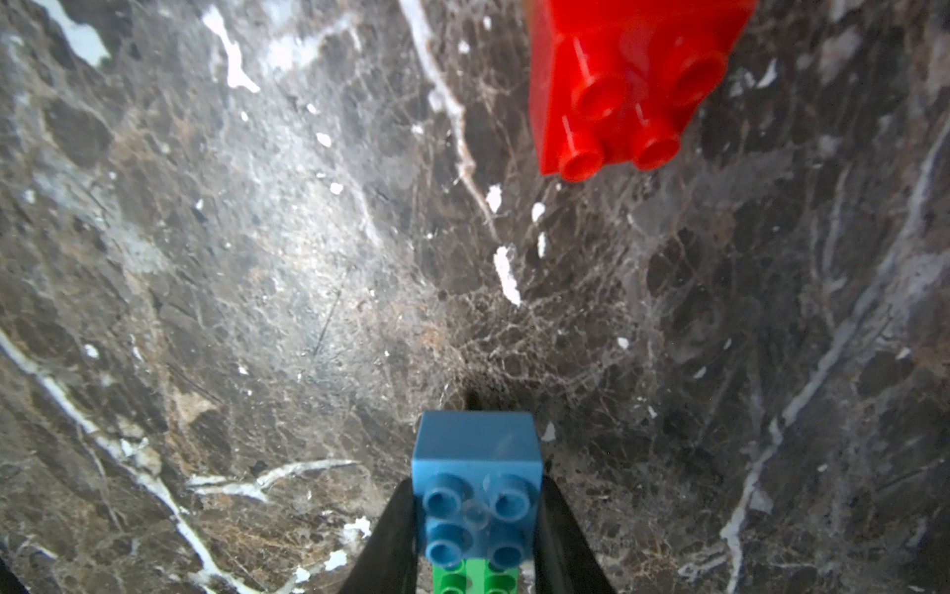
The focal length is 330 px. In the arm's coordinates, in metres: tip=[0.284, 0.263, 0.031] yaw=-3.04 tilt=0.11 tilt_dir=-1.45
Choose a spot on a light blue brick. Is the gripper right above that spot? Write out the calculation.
Light blue brick: pixel (476, 456)
Where the gripper would land: (472, 495)
Offset right in the image ≈ 0.000 m
Offset up in the image ≈ 0.019 m
Image right, in the arm's axes = (cos(yaw), sin(yaw)) = (cos(-3.04), sin(-3.04)) = (-0.995, -0.101)
Image up, in the arm's axes = (-sin(yaw), cos(yaw)) = (0.101, -0.995)
Move = offset right × image right + offset up × image up = 0.000 × (-0.995, -0.101) + 0.019 × (0.101, -0.995) = (0.002, -0.019) m
New position = tip + move = (0.284, 0.263) + (0.002, -0.019) = (0.286, 0.244) m
Length of the move = √(0.002² + (-0.019)²) = 0.019 m
Lined up (within 0.02 m)? 0.019 < 0.02, so yes
